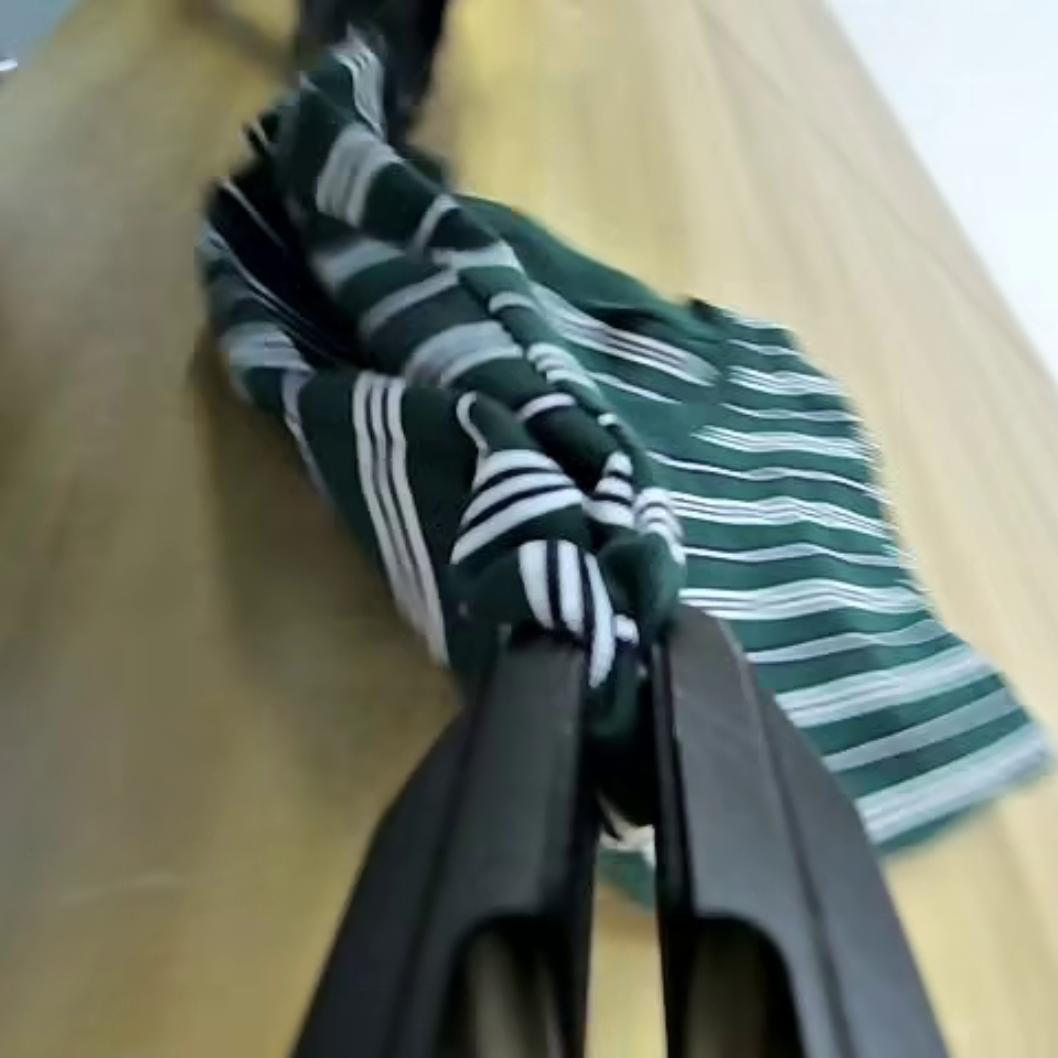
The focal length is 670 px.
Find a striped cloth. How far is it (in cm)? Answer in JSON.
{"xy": [554, 391], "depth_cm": 13.8}
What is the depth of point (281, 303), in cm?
17.7
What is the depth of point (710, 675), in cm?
7.2
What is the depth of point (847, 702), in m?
0.23
